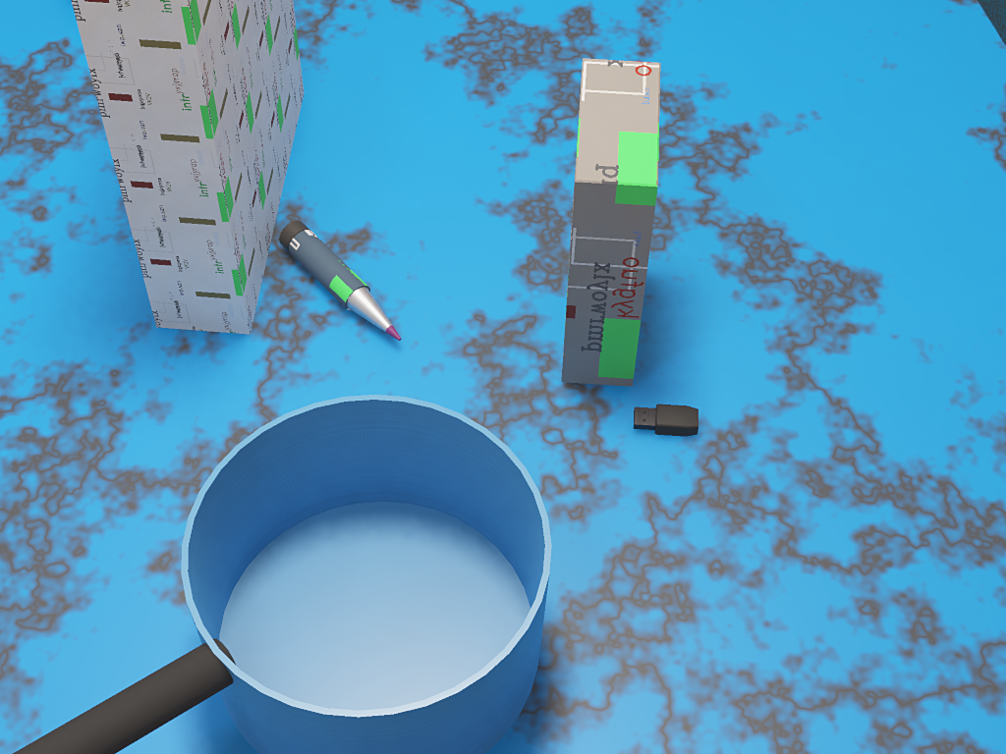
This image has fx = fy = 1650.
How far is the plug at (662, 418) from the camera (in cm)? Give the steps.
Physical size ≈ 3.5 cm
Edges: (634, 417), (698, 421)
Apparent size = √((698 − 634)² + (421 − 417)²) = 64 px
Depth = focal length × physical size / apparent size = 1650 × 3.5 / 64 = 90.2 cm
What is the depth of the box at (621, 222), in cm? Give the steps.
Physical size ≈ 4.0 cm
Edges: (572, 219), (653, 225)
Apparent size = √((653 − 572)² + (225 − 219)²) = 81 px
Depth = focal length × physical size / apparent size = 1650 × 4.0 / 81 = 81.5 cm
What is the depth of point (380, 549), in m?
0.862
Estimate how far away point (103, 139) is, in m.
1.038
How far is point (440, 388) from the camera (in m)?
0.928
